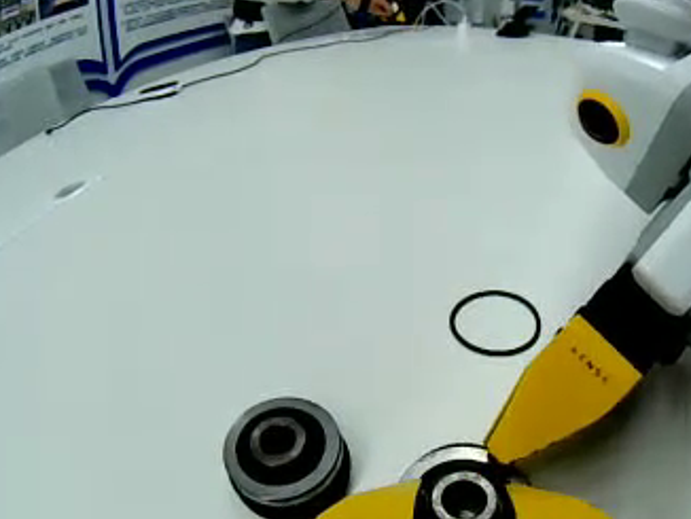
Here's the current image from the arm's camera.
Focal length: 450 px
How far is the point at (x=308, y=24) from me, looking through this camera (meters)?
About 1.514 m
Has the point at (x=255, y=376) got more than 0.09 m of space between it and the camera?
Yes
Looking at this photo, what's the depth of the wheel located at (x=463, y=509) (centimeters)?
About 11.5 cm
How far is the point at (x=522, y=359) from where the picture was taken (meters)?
About 0.179 m
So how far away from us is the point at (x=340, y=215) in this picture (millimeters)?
About 305 mm
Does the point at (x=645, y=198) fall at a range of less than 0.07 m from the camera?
No
